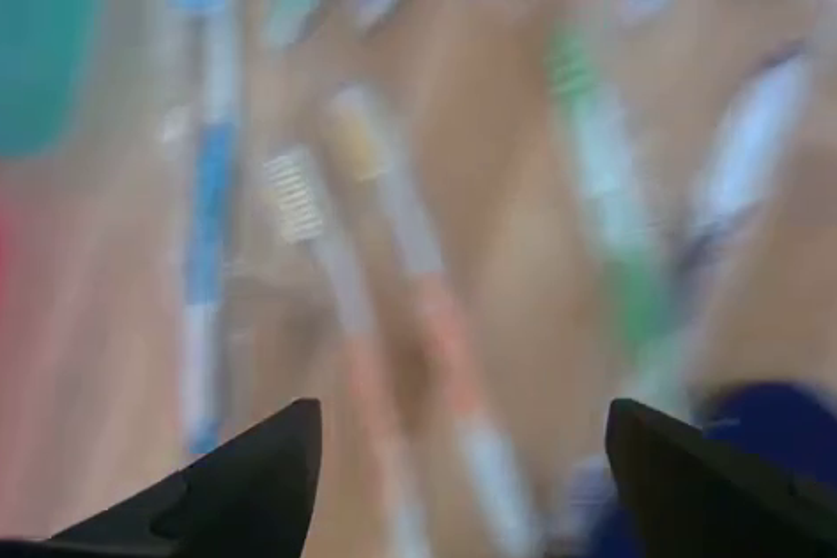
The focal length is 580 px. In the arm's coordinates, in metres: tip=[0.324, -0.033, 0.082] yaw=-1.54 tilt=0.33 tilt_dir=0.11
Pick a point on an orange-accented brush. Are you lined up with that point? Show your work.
Orange-accented brush: at (446, 333)
Going straight down, the gripper lands at: (460, 373)
Gap right in the image ≈ -0.006 m
Gap up in the image ≈ 0.014 m
Image right, in the arm's axes = (cos(yaw), sin(yaw)) = (cos(-1.54), sin(-1.54)) = (0.031, -1.000)
Image up, in the arm's axes = (-sin(yaw), cos(yaw)) = (1.000, 0.031)
Move = gap right × image right + gap up × image up = -0.006 × (0.031, -1.000) + 0.014 × (1.000, 0.031) = (0.014, 0.006) m
Target = tip + move = (0.324, -0.033) + (0.014, 0.006) = (0.338, -0.027) m
Length of the move = √(0.014² + 0.006²) = 0.015 m
Lined up (within 0.02 m)? 0.015 < 0.02, so yes
